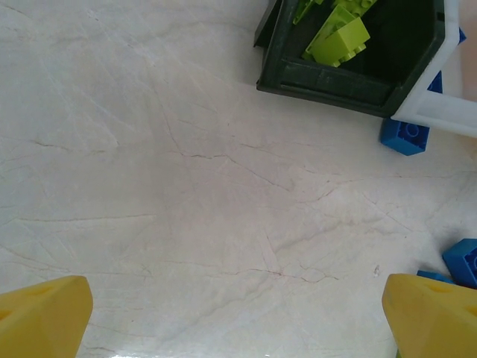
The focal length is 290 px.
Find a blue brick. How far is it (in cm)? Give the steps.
Pixel: (403, 137)
Opposite edges: (400, 152), (407, 123)
Apparent size = √((407 - 400)² + (152 - 123)²) = 30 px
True size ≈ 2.7 cm
Distance from the camera = focal length × true size / apparent size = 290 × 2.7 / 30 = 26.1 cm
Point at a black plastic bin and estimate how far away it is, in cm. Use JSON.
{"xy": [371, 83], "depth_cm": 22.6}
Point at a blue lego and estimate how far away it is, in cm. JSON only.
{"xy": [459, 257], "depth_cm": 25.2}
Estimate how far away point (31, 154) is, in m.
0.20
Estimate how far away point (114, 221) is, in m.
0.21
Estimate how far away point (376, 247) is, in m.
0.26
